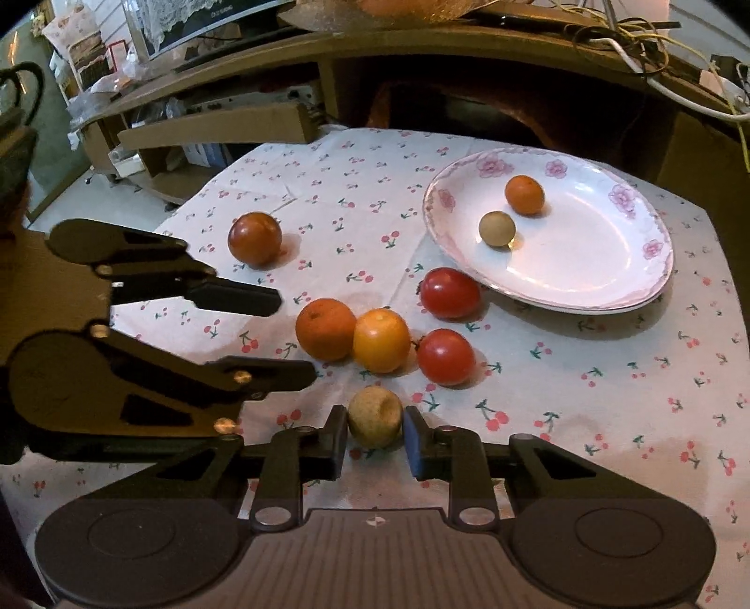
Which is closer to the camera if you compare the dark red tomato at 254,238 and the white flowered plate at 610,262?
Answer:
white flowered plate
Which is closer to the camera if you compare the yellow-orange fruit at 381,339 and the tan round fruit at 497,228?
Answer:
yellow-orange fruit
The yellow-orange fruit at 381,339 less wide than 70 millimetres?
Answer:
Yes.
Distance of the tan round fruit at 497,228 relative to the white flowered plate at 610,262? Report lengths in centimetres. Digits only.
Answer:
8.8
